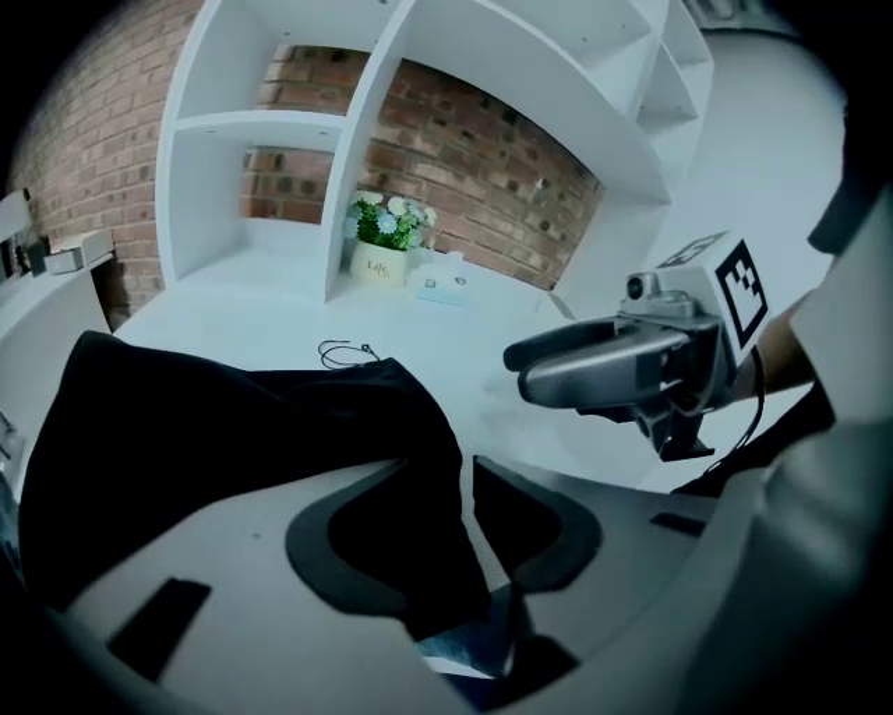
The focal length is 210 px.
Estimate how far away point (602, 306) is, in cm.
55.1
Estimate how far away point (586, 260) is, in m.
0.597
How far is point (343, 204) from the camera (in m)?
0.272
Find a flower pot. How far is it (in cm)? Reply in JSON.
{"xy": [374, 261], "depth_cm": 39.3}
